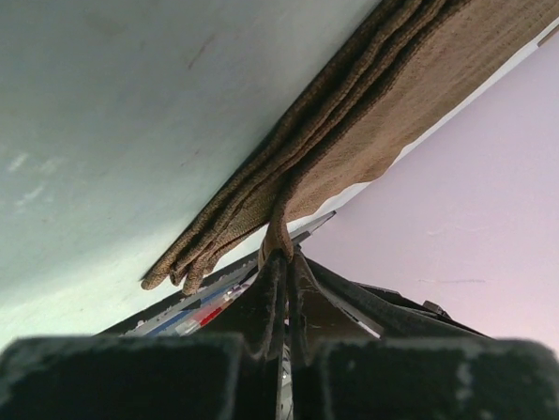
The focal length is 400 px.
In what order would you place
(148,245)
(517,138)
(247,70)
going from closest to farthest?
(247,70) → (148,245) → (517,138)

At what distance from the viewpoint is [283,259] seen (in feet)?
0.426

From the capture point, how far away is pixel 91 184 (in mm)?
63

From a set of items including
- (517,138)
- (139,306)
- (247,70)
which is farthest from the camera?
(517,138)

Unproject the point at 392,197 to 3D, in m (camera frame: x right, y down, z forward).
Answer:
(0.243, -0.026, 0.858)

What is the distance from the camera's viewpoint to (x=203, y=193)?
10.6 centimetres

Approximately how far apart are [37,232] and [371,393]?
0.058 meters

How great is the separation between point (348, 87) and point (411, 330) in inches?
3.88

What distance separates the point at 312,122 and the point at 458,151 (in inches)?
31.25

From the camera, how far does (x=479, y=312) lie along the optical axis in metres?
0.814

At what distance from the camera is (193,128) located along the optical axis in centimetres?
7.0

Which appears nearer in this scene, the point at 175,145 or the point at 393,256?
the point at 175,145

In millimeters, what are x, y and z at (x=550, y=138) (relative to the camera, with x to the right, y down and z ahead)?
(517, -136, 748)

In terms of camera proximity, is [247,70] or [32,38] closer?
[32,38]

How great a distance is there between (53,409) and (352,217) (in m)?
0.880

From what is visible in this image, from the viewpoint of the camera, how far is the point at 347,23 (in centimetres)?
7.5

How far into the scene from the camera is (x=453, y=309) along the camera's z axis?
2.715 ft

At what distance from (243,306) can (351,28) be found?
0.207 ft

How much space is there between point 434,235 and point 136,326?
0.719 meters

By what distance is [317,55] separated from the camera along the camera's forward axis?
0.079 metres

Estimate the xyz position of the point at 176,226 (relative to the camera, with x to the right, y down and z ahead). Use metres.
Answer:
(-0.030, 0.005, 0.119)

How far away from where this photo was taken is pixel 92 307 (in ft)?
0.438

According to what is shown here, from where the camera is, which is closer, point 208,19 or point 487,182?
point 208,19
